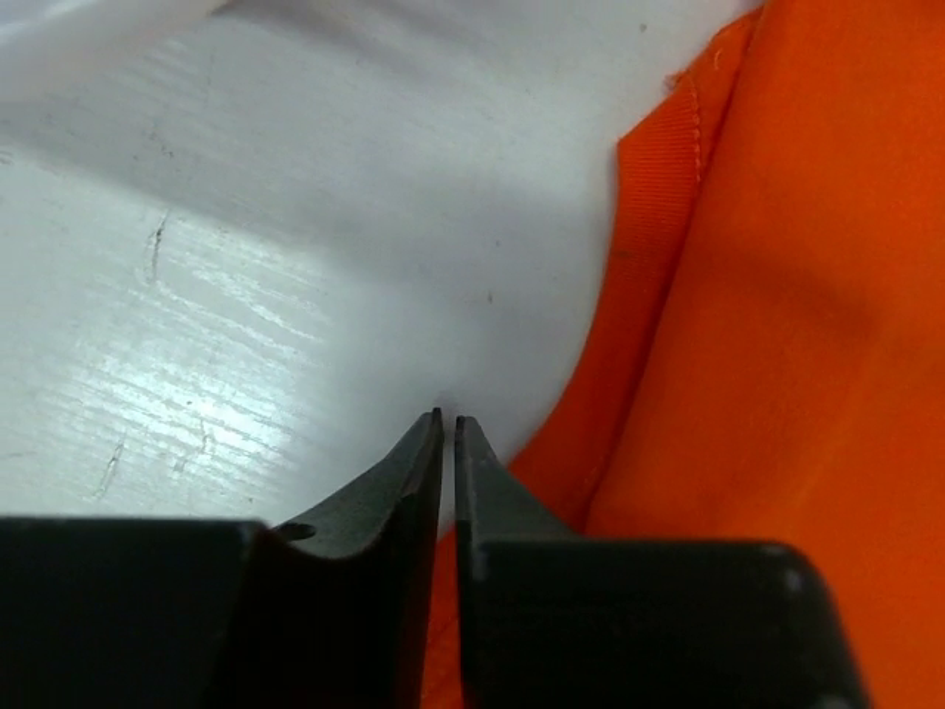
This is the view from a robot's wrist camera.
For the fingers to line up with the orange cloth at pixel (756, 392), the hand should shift 7.5 cm to the right.
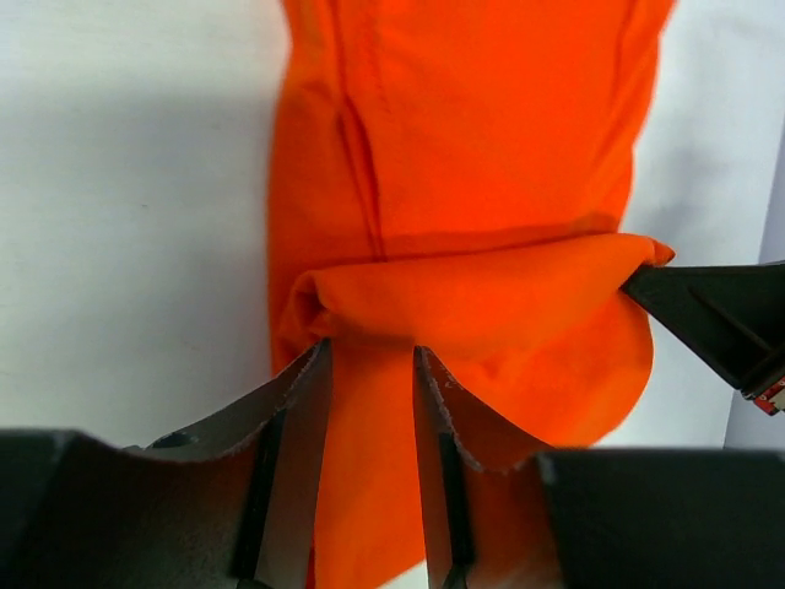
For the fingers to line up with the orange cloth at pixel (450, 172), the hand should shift 2.9 cm to the right.
